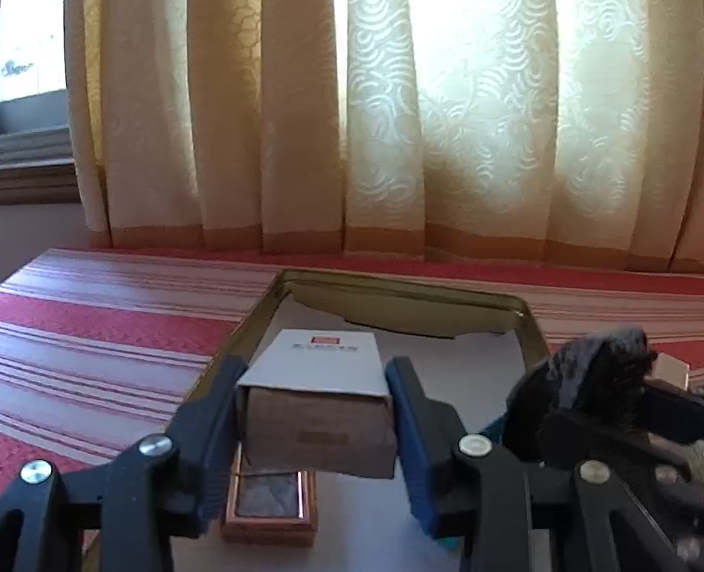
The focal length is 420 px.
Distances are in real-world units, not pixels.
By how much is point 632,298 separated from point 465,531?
49.2cm

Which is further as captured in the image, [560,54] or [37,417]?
[560,54]

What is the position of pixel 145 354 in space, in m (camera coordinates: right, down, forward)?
(-0.155, 0.054, 0.282)

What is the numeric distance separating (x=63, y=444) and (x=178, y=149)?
316 mm

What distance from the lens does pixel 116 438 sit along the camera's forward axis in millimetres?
206

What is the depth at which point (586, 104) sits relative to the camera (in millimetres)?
401

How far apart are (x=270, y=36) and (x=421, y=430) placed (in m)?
0.381

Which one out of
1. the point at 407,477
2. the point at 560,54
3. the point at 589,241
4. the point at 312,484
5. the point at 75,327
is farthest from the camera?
the point at 589,241

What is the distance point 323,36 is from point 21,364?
1.294 feet

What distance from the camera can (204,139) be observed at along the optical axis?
0.386 metres

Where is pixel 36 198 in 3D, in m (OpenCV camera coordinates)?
(-0.452, -0.121, 0.455)

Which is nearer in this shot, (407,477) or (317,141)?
(407,477)

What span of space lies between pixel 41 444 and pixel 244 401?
7.58 inches

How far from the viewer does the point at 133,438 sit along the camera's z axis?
20.9 centimetres

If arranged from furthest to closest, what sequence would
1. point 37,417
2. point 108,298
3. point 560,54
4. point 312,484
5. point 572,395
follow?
point 560,54
point 108,298
point 37,417
point 312,484
point 572,395

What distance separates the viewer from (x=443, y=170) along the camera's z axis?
1.497 feet

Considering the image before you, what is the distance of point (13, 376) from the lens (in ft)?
0.746

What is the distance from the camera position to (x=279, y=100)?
0.372 metres

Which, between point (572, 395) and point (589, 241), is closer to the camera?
point (572, 395)

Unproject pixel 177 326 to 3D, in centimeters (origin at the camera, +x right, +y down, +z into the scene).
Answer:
(-14.4, 3.5, 32.0)

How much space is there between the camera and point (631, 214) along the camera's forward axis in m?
0.458

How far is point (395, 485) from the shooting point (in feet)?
0.652

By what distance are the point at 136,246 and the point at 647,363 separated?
0.504 meters
